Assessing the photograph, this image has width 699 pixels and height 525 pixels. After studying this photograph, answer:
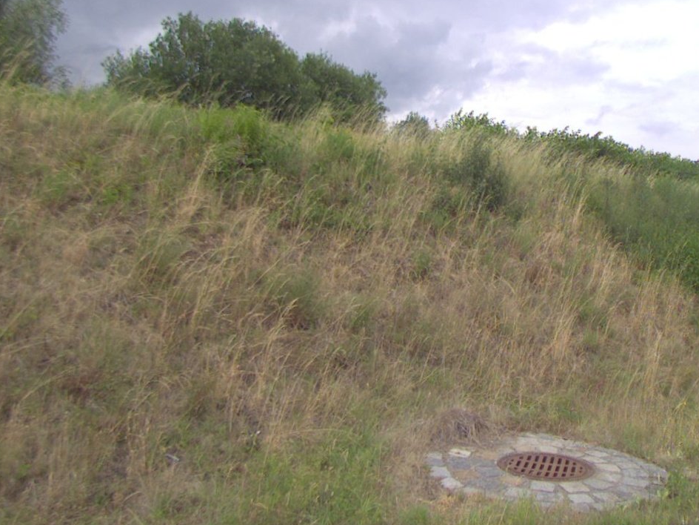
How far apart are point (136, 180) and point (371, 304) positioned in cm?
311

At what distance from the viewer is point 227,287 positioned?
24.9 feet

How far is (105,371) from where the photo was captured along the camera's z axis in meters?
6.09

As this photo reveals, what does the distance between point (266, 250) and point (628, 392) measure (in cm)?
457

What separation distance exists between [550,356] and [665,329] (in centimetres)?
325

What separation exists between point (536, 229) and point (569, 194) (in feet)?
9.28

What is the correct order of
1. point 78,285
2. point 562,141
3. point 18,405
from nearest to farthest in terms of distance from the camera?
point 18,405 → point 78,285 → point 562,141

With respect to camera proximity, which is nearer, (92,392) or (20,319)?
(92,392)

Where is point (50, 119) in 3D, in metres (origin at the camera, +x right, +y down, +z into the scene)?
(-3.46, -1.61, 9.33)

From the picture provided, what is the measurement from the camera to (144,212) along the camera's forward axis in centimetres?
846

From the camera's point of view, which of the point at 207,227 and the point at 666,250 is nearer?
the point at 207,227

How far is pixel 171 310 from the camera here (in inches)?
281

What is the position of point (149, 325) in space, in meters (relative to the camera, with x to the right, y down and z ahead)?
(-1.72, 0.53, 6.79)

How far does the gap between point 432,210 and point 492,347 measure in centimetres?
299

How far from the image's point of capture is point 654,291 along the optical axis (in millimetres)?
11487

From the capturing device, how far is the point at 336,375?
22.4ft

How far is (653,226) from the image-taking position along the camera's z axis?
532 inches

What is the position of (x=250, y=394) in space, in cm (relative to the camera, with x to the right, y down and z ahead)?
(-80, 107, 631)

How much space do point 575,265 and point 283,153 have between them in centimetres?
438

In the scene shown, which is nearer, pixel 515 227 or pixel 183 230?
pixel 183 230

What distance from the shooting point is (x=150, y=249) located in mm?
7482

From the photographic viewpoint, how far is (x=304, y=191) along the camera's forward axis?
9753 millimetres

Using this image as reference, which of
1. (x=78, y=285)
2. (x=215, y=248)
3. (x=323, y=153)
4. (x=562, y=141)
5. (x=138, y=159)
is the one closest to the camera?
(x=78, y=285)
